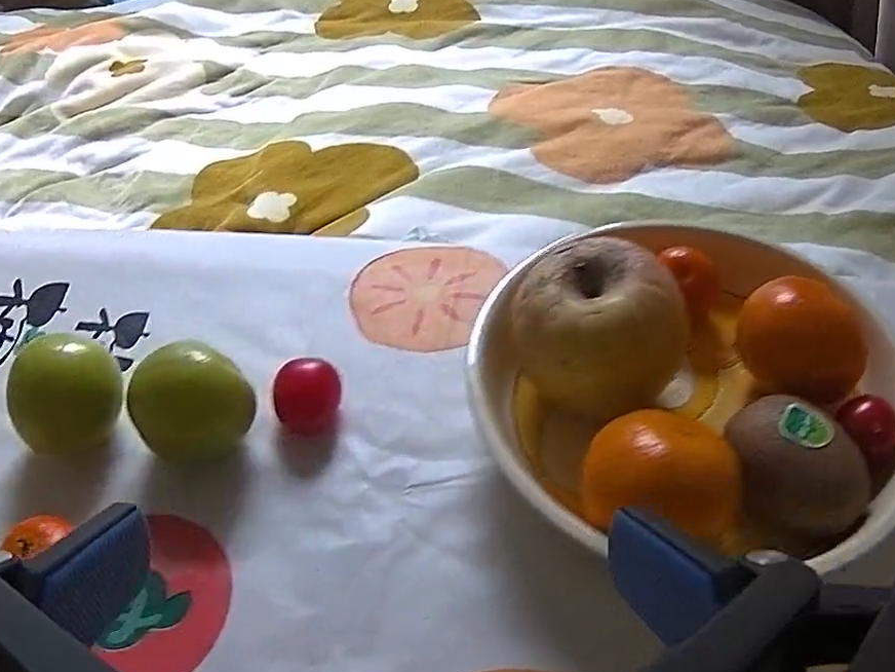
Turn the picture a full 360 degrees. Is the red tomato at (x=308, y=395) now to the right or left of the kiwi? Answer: left
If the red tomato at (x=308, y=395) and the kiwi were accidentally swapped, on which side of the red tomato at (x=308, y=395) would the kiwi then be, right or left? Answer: left
